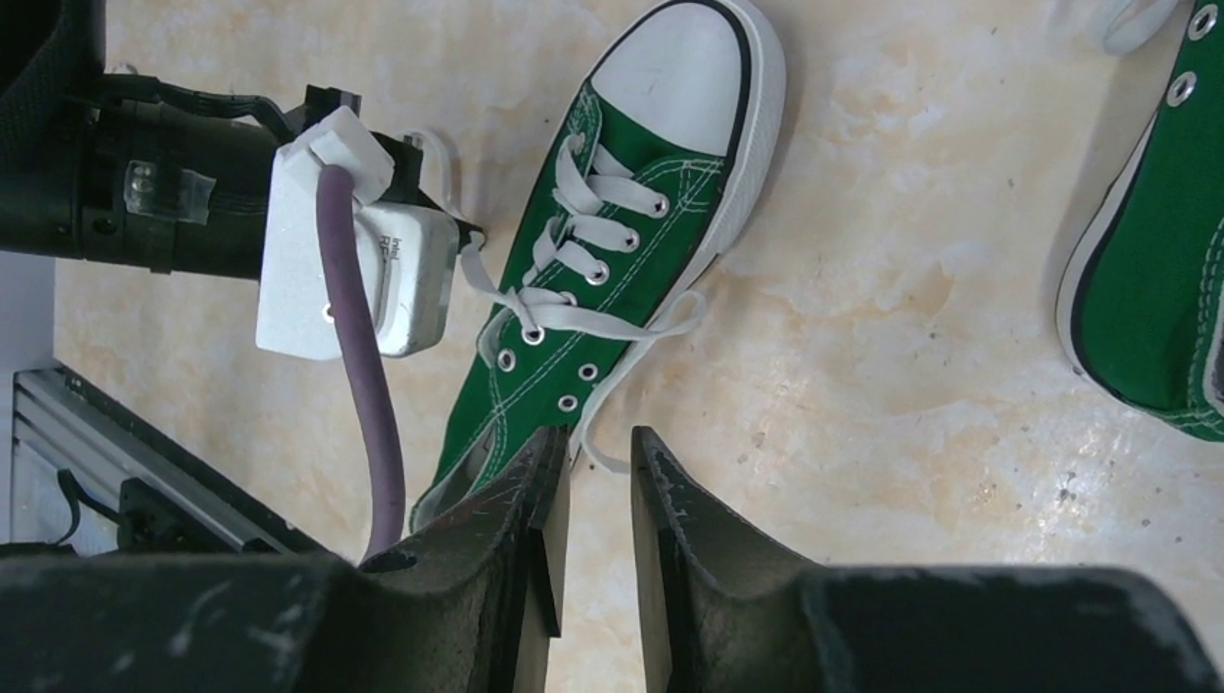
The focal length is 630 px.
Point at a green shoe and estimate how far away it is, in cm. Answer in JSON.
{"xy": [651, 176], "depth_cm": 23.5}
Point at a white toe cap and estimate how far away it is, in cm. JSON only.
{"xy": [669, 75], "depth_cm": 23.5}
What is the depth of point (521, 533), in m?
0.085
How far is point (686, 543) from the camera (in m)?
0.079
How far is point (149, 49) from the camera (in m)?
0.454
